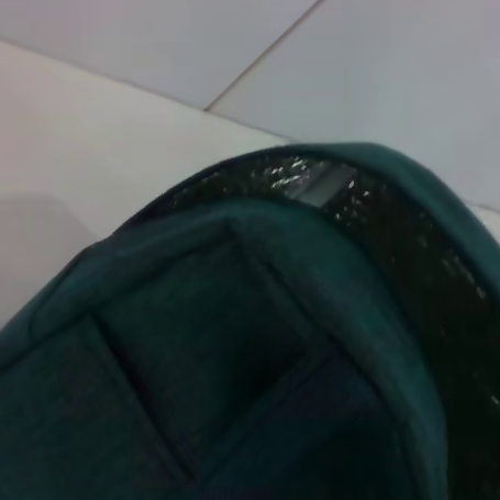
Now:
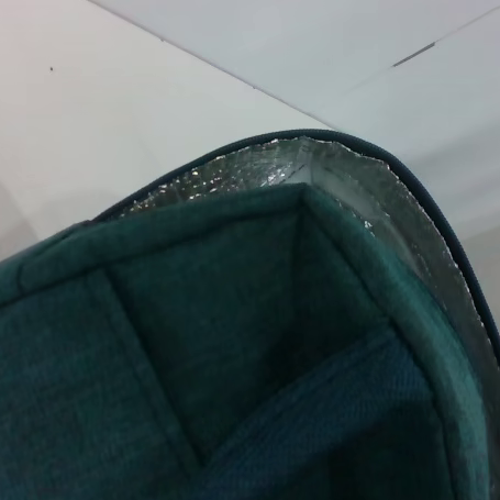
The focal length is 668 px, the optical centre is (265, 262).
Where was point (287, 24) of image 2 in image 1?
[461, 135]
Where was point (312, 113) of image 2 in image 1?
[487, 208]
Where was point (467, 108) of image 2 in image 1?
out of view
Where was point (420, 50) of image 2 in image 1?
out of view
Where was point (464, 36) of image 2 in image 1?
out of view
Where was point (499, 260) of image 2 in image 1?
out of view
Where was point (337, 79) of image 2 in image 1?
out of view
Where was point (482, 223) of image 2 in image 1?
out of view
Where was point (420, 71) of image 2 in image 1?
out of view
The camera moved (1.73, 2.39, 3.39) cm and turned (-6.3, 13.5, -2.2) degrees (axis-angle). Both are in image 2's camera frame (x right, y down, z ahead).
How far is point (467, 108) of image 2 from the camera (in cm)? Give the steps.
Same point in image 1: out of view, so can't triangulate
Estimated depth ≈ 81.1 cm
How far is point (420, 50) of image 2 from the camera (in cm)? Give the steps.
Same point in image 1: out of view, so can't triangulate
Estimated depth ≈ 63.5 cm
